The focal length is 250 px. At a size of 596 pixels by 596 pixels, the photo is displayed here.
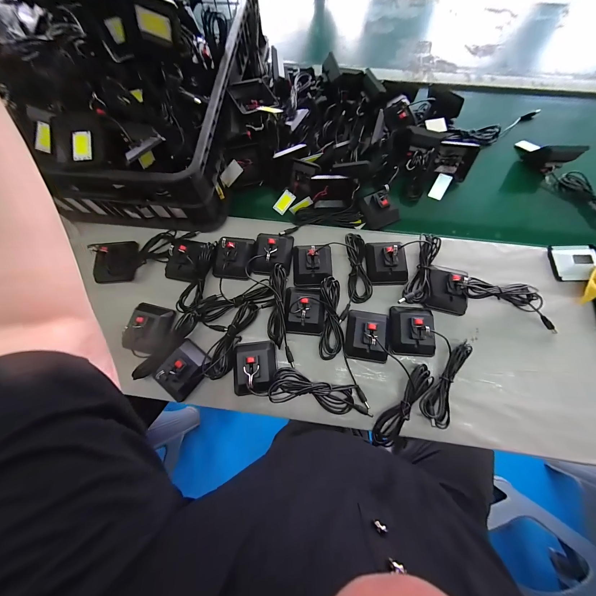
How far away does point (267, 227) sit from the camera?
474 mm

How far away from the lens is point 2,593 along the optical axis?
110 millimetres

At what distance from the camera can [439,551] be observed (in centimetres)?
22.0

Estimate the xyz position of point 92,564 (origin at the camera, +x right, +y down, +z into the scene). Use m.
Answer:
(-0.103, 0.134, 0.126)

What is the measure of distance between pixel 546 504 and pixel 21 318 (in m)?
1.623

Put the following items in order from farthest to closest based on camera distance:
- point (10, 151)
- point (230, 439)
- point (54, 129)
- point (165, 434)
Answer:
point (230, 439) → point (165, 434) → point (54, 129) → point (10, 151)

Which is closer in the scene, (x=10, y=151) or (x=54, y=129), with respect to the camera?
(x=10, y=151)

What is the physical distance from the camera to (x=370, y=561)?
7.42 inches

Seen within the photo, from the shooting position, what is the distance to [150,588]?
0.126 meters

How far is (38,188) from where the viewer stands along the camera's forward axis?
220 millimetres

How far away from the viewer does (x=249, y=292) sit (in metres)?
0.429

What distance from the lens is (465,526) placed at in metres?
0.255

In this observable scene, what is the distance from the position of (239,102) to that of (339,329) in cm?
44.8

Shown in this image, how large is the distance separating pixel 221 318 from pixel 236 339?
48 mm

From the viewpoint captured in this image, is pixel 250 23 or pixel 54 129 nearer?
pixel 54 129

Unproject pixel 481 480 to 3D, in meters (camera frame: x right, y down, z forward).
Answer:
(0.362, 0.361, 0.497)

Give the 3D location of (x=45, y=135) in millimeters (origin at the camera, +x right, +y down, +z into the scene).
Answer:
(-366, -236, 366)

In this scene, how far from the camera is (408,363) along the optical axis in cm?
39.6

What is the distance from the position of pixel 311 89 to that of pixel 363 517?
0.717 metres

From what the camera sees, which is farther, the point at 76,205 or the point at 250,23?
the point at 250,23

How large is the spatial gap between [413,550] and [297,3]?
1.407 metres

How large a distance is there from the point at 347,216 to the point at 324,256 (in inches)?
4.48

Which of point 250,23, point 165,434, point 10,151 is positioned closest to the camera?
point 10,151
